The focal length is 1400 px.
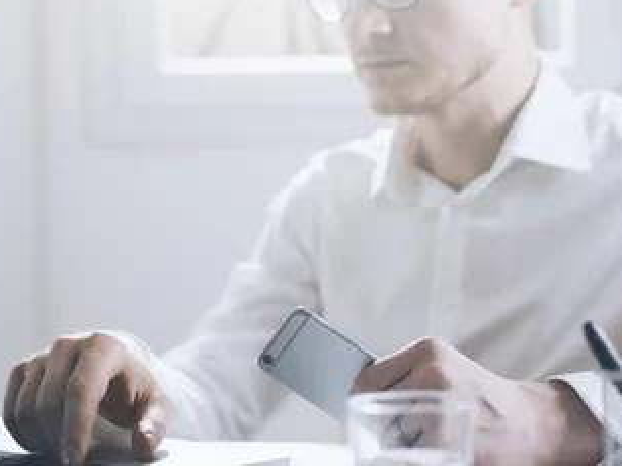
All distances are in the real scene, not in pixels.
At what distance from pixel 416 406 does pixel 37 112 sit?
1.73 m

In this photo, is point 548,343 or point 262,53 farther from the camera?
point 262,53

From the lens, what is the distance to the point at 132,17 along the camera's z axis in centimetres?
241

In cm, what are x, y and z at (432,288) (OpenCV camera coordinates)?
(15, 7, 168)

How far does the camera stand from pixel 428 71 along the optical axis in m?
1.62

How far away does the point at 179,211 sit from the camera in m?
2.40

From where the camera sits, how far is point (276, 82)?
2382 millimetres

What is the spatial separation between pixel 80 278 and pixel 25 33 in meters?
0.43

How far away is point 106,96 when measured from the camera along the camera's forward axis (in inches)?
94.9

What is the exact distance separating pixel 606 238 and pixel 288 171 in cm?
86

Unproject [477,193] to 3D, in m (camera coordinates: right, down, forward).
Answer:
(0.20, -0.05, 1.67)

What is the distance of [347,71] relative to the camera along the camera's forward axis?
2.38m

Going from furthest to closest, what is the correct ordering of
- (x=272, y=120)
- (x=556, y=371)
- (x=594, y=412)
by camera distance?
(x=272, y=120)
(x=556, y=371)
(x=594, y=412)

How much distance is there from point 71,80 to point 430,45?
38.1 inches

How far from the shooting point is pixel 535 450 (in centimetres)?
106

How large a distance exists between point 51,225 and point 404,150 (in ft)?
2.94

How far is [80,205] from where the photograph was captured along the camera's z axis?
2429 mm

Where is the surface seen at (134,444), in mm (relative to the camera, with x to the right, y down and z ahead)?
(-141, 170, 1148)

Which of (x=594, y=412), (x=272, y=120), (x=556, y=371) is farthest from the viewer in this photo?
(x=272, y=120)

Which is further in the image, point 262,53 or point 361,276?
point 262,53

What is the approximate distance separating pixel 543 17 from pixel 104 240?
87 centimetres

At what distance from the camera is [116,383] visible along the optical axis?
1.27m

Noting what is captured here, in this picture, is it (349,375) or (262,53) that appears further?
(262,53)
